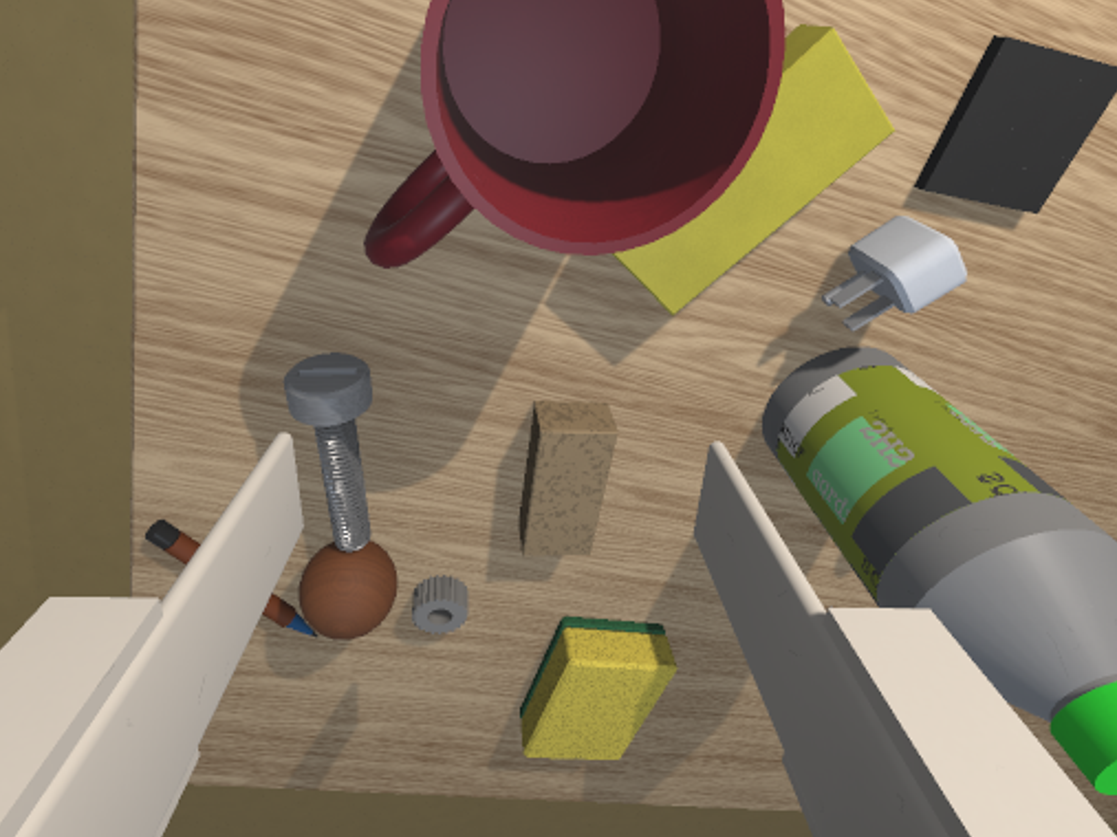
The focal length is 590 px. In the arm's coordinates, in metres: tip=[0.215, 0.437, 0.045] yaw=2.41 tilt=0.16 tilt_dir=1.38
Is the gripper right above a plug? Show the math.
Plug: at (899, 269)
Spot straight below the gripper: (481, 266)
Offset right in the picture ≈ 0.141 m
Offset up in the picture ≈ 0.010 m
Picture right, in the arm's axes = (cos(yaw), sin(yaw)) = (cos(2.41), sin(2.41)) = (-0.744, 0.668)
Picture up, in the arm's axes = (-sin(yaw), cos(yaw)) = (-0.668, -0.744)
Move = offset right * picture right + offset up * picture up = 0.141 * (-0.744, 0.668) + 0.010 * (-0.668, -0.744) = (-0.112, 0.087) m
Target = tip + move = (0.215, 0.437) + (-0.112, 0.087) = (0.103, 0.524) m
Length of the move = sqrt((-0.112)^2 + 0.087^2) = 0.142 m
Lined up (within 0.02 m)? 0.142 >= 0.02, so no
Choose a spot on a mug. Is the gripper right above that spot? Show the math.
Mug: at (591, 60)
Spot straight below the gripper: (481, 266)
Offset right in the picture ≈ 0.034 m
Offset up in the picture ≈ 0.070 m
Picture right, in the arm's axes = (cos(yaw), sin(yaw)) = (cos(2.41), sin(2.41)) = (-0.744, 0.668)
Picture up, in the arm's axes = (-sin(yaw), cos(yaw)) = (-0.668, -0.744)
Move = offset right * picture right + offset up * picture up = 0.034 * (-0.744, 0.668) + 0.070 * (-0.668, -0.744) = (-0.072, -0.029) m
Target = tip + move = (0.215, 0.437) + (-0.072, -0.029) = (0.143, 0.408) m
Length of the move = sqrt((-0.072)^2 + (-0.029)^2) = 0.078 m
Lined up (within 0.02 m)? 0.078 >= 0.02, so no
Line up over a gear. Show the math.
Gear: at (439, 604)
Spot straight below the gripper: (481, 266)
Offset right in the picture ≈ -0.020 m
Offset up in the picture ≈ -0.172 m
Picture right, in the arm's axes = (cos(yaw), sin(yaw)) = (cos(2.41), sin(2.41)) = (-0.744, 0.668)
Picture up, in the arm's axes = (-sin(yaw), cos(yaw)) = (-0.668, -0.744)
Move = offset right * picture right + offset up * picture up = -0.020 * (-0.744, 0.668) + (-0.172) * (-0.668, -0.744) = (0.130, 0.115) m
Target = tip + move = (0.215, 0.437) + (0.130, 0.115) = (0.345, 0.552) m
Length of the move = sqrt(0.130^2 + 0.115^2) = 0.174 m
Lined up before moving (within 0.02 m)? 0.174 >= 0.02, so no
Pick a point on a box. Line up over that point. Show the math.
Box: at (565, 476)
Spot straight below the gripper: (481, 266)
Offset right in the picture ≈ 0.034 m
Offset up in the picture ≈ -0.085 m
Picture right, in the arm's axes = (cos(yaw), sin(yaw)) = (cos(2.41), sin(2.41)) = (-0.744, 0.668)
Picture up, in the arm's axes = (-sin(yaw), cos(yaw)) = (-0.668, -0.744)
Move = offset right * picture right + offset up * picture up = 0.034 * (-0.744, 0.668) + (-0.085) * (-0.668, -0.744) = (0.031, 0.086) m
Target = tip + move = (0.215, 0.437) + (0.031, 0.086) = (0.246, 0.523) m
Length of the move = sqrt(0.031^2 + 0.086^2) = 0.091 m
Lined up before moving (within 0.02 m)? 0.091 >= 0.02, so no
